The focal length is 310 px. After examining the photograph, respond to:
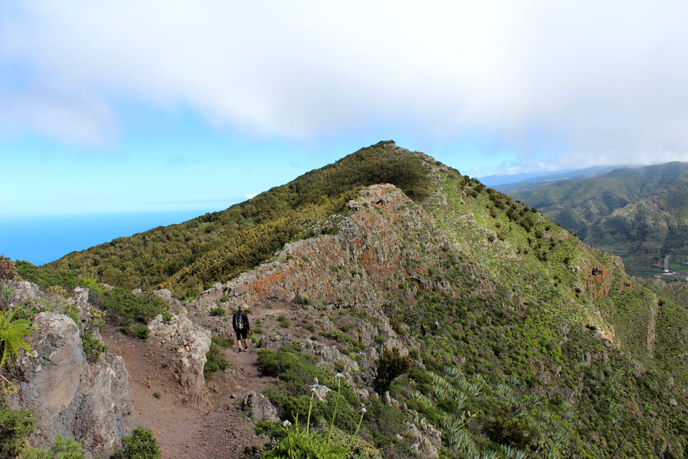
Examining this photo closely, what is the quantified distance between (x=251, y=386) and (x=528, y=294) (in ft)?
90.5

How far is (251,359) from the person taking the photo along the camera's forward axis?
9.56m

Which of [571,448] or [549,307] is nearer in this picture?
[571,448]

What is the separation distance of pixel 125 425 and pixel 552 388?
22801 mm

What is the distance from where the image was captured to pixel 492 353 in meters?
19.3

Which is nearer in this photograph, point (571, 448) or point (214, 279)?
point (571, 448)

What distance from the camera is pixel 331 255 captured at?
18.5m

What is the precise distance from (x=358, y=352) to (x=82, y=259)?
29.7 m

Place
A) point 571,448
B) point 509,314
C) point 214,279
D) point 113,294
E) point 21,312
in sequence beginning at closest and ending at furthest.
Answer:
point 21,312 → point 113,294 → point 571,448 → point 214,279 → point 509,314

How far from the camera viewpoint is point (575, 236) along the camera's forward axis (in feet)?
136

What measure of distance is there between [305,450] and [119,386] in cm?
397

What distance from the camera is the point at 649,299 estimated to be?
37562 mm

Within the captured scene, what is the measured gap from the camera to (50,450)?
13.5 feet

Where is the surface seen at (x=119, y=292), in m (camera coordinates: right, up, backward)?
(-6.35, -1.79, -8.62)

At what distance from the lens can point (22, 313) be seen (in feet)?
15.4

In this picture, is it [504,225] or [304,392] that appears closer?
[304,392]

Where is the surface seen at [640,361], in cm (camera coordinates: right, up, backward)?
(2769, -1233, -2847)

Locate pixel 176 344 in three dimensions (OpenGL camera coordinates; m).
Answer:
(-4.17, -2.87, -7.61)

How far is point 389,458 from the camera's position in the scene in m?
6.76

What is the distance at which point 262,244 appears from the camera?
2169cm

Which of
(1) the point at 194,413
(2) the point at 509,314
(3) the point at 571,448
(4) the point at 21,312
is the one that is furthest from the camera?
(2) the point at 509,314

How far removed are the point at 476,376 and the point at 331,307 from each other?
855cm

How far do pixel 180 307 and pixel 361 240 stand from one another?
12.3 m
